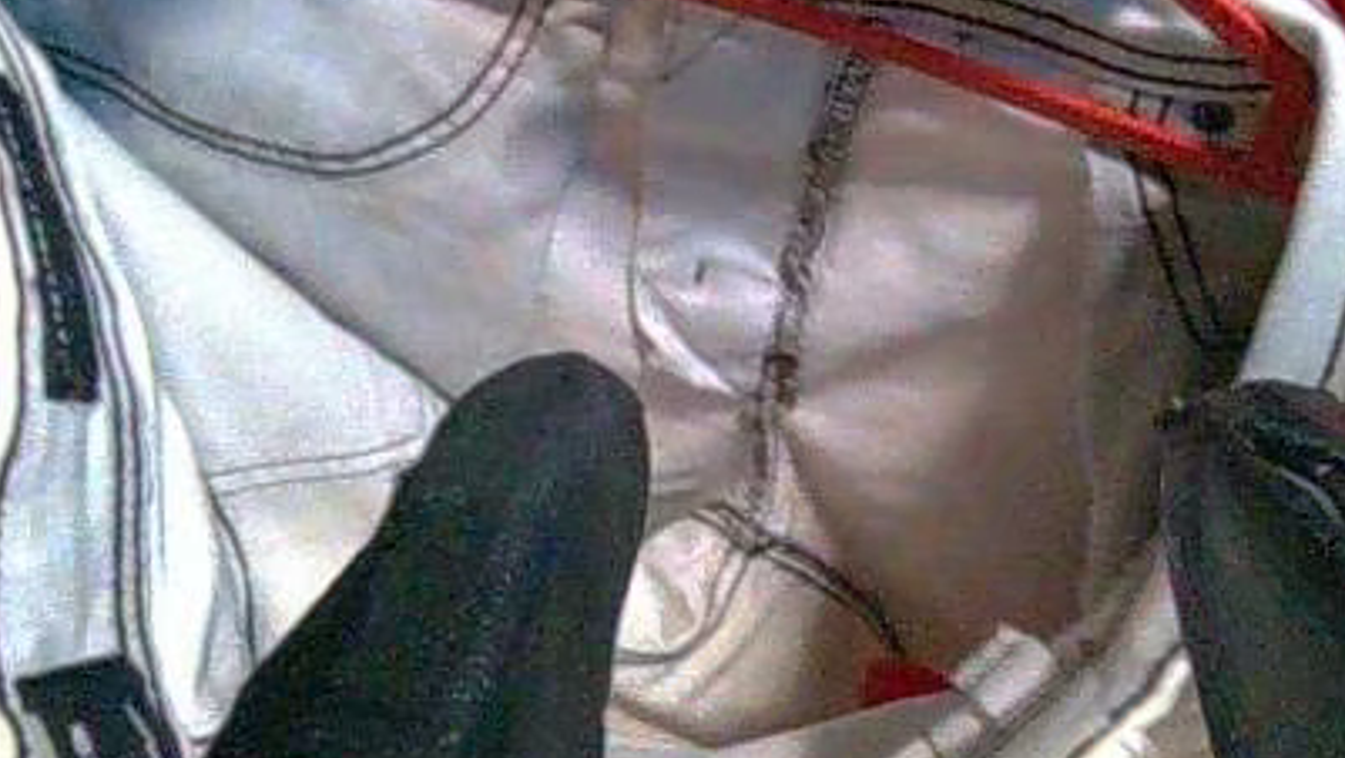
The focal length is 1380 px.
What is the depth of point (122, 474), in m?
0.210
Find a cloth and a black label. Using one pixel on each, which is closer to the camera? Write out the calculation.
Cloth: at (296, 189), depth ~ 35.5 cm
Black label: at (58, 280), depth ~ 20.3 cm
Comparison: 20.3 < 35.5
Answer: black label
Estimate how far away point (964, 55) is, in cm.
29.4
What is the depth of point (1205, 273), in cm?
30.8
